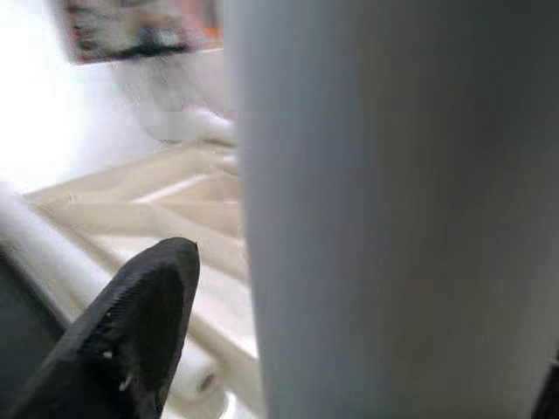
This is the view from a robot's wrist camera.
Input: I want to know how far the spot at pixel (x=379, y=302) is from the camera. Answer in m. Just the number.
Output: 0.054
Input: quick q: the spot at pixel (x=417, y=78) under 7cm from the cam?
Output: yes
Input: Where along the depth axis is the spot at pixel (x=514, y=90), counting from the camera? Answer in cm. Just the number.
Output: 4.0
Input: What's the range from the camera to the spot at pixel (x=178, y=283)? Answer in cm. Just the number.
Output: 7.8
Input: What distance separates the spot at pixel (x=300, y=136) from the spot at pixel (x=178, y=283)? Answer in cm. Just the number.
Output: 4.7
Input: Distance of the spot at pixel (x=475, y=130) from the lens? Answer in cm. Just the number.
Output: 4.2
